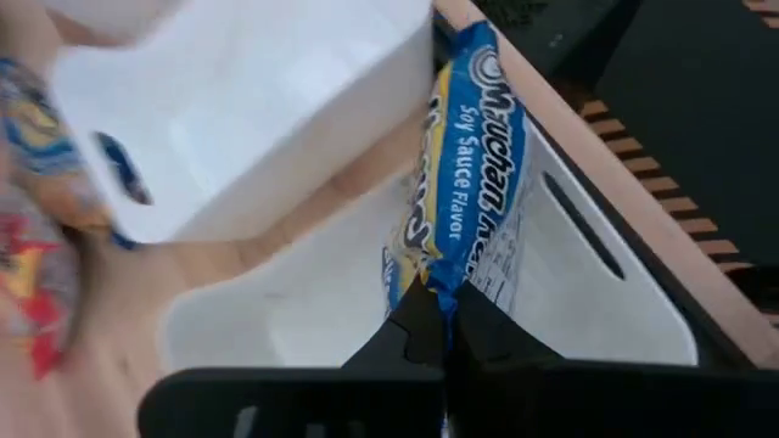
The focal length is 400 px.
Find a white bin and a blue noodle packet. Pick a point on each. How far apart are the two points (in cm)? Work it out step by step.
White bin: pixel (263, 85), depth ≈ 28.4 cm
Blue noodle packet: pixel (453, 243), depth ≈ 9.6 cm
Difference across the image ≈ 15.0 cm
Depth difference = 28.4 − 9.6 = 18.8 cm
Straight-line distance = √(difference across the image² + depth difference²) = √(15.0² + 18.8²) = 24.1 cm
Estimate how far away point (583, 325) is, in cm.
21.9
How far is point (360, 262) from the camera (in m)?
0.253
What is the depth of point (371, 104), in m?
0.217
